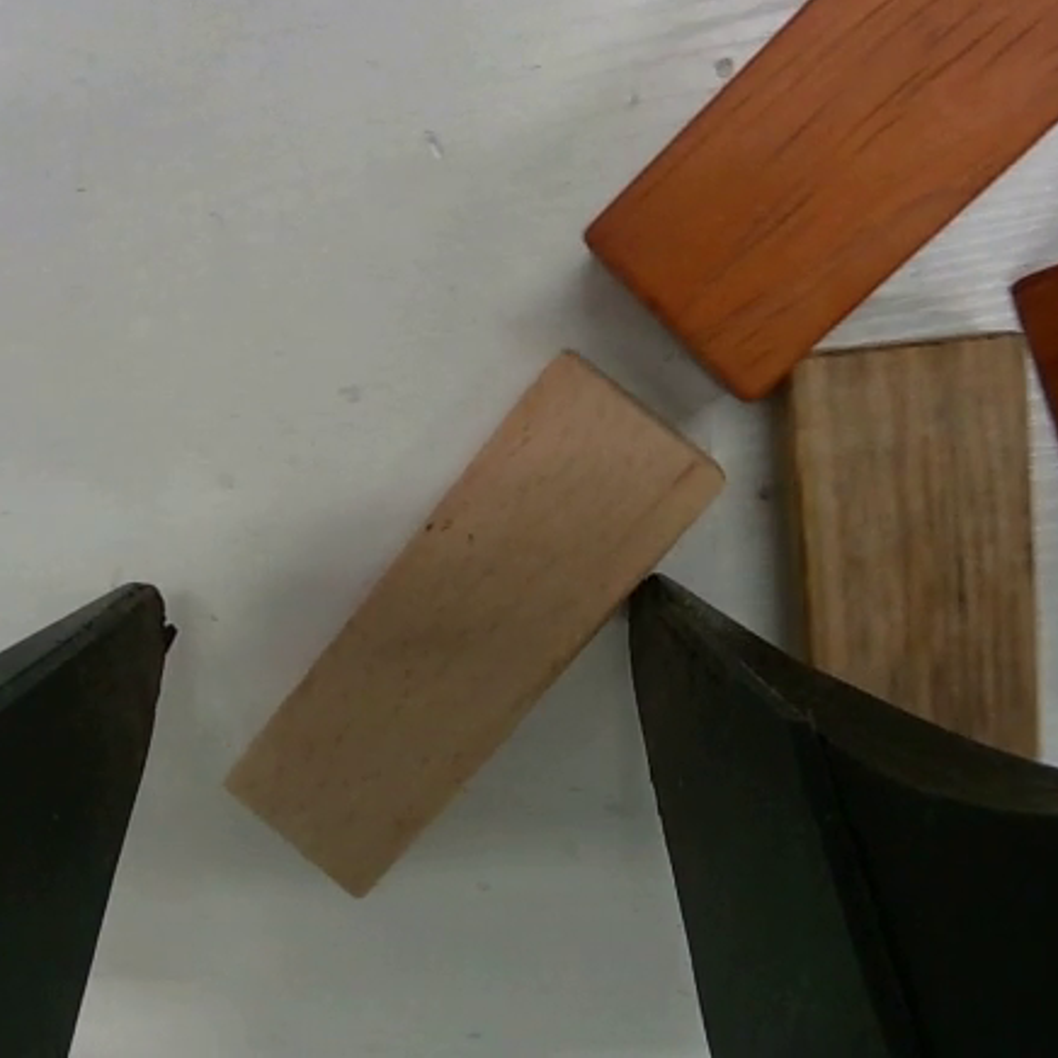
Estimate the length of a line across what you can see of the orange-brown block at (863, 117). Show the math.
True size ≈ 2.9 cm
Opposite edges: (781, 32), (957, 213)
Size in the image = √((957 − 781)² + (213 − 32)²) = 252 px
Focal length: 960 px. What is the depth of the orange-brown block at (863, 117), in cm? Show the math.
Depth = focal length × true size ÷ size in the image = 960 × 2.9 ÷ 252 = 11.0 cm
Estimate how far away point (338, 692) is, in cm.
15.0
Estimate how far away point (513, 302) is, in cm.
15.0
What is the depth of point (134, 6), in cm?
15.6
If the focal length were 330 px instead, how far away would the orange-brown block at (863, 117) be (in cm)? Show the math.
Depth = focal length × true size ÷ size in the image = 330 × 2.9 ÷ 252 = 3.8 cm
